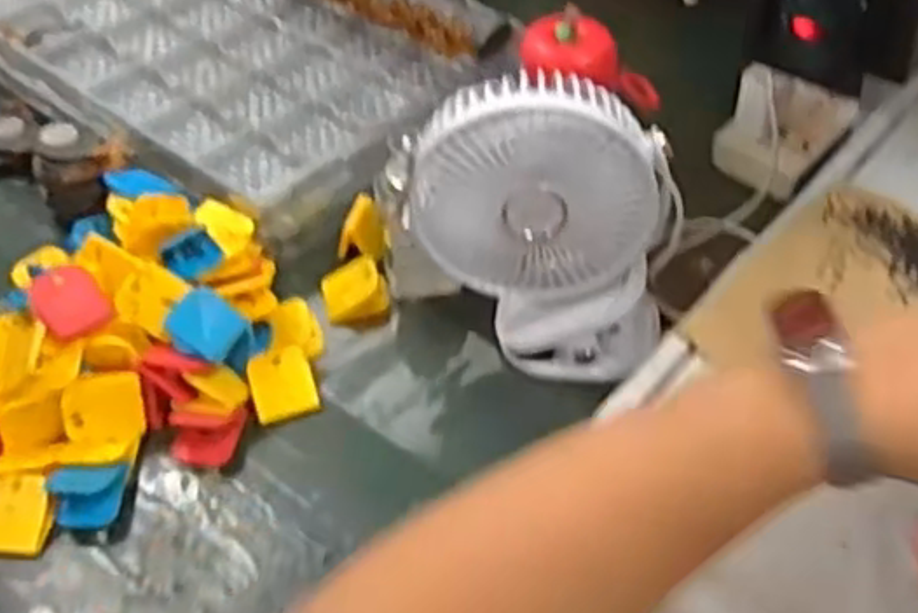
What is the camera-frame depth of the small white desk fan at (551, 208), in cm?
67.4
